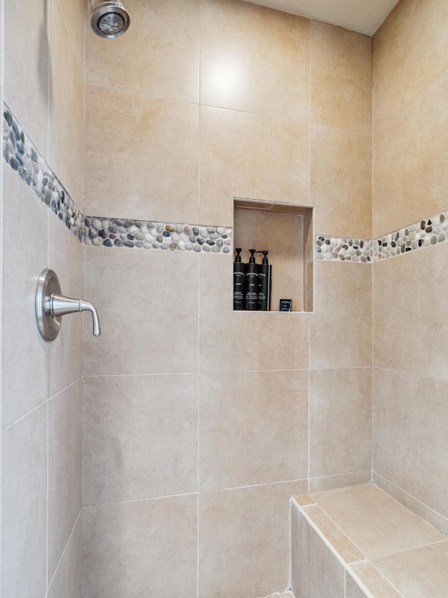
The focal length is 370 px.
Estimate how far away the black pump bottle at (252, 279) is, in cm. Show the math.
Edge pixels: (252, 249), (250, 311)
Actual span ≈ 25.6 cm
Span in the image = √((252 − 250)² + (311 − 249)²) = 62 px
Distance from the camera = focal length × actual span ÷ span in the image = 370 × 25.6 ÷ 62 = 152.8 cm
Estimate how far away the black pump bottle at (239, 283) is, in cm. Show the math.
Edge pixels: (239, 247), (239, 311)
Actual span ≈ 26.1 cm
Span in the image = 311 − 247 = 64 px
Distance from the camera = focal length × actual span ÷ span in the image = 370 × 26.1 ÷ 64 = 150.9 cm
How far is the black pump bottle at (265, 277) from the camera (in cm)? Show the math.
Edge pixels: (266, 250), (264, 311)
Actual span ≈ 25.5 cm
Span in the image = √((266 − 264)² + (311 − 250)²) = 61 px
Distance from the camera = focal length × actual span ÷ span in the image = 370 × 25.5 ÷ 61 = 154.7 cm
